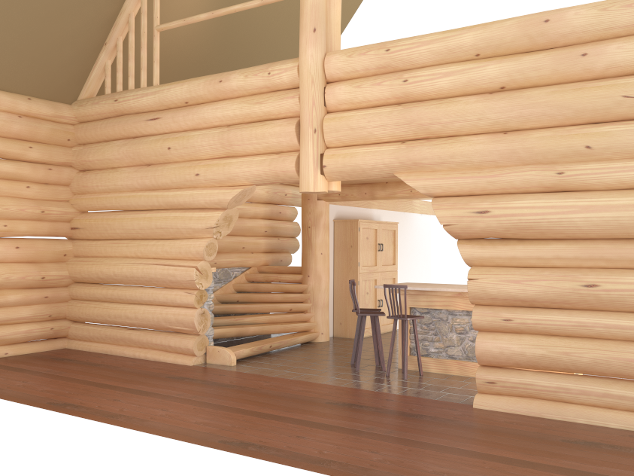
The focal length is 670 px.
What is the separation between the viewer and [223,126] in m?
10.1

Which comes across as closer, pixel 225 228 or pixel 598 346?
pixel 598 346

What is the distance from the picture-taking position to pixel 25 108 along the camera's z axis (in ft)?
36.5

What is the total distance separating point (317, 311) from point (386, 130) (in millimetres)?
5317

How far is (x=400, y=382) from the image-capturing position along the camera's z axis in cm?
916

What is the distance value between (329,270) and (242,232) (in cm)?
196

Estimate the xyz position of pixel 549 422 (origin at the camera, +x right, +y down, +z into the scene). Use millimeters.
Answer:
(2457, 1956, 7128)

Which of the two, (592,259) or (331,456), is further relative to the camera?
(592,259)

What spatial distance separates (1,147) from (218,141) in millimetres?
3722

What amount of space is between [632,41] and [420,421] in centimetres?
454

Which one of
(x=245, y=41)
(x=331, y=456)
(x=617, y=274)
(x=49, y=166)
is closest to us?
(x=331, y=456)

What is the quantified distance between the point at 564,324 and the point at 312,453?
10.5 ft

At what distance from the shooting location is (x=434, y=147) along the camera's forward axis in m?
8.17

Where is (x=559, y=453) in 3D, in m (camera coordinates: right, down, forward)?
(2.18, 1.94, 6.06)

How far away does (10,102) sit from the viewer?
35.7 feet

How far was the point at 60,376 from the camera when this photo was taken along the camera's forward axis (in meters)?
9.23

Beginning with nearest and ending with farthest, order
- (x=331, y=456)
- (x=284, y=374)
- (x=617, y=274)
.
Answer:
(x=331, y=456), (x=617, y=274), (x=284, y=374)

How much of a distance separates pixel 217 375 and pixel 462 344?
11.7ft

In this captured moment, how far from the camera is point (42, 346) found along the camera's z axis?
1146 centimetres

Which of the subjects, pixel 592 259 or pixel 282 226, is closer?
pixel 592 259

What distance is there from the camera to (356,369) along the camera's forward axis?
997 cm

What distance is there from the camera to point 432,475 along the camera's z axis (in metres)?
5.42

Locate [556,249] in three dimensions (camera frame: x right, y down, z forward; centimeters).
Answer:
(264, 13, 748)
